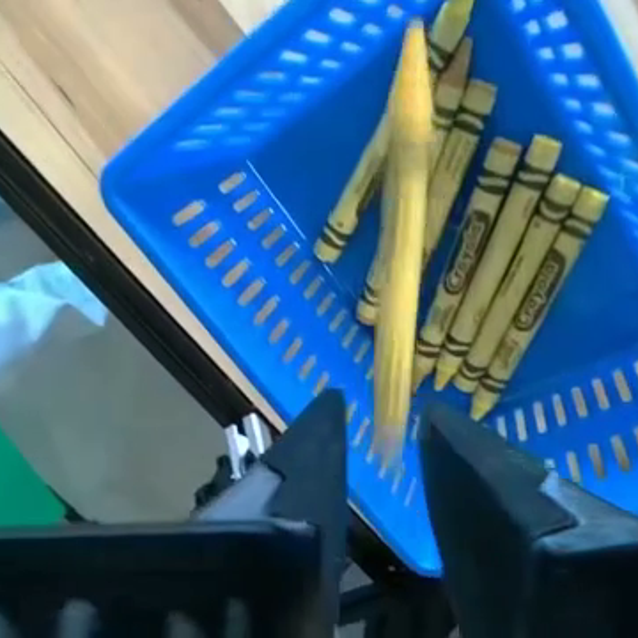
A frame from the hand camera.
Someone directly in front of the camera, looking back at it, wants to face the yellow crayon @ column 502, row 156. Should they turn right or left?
left

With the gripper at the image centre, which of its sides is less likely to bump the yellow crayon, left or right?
left

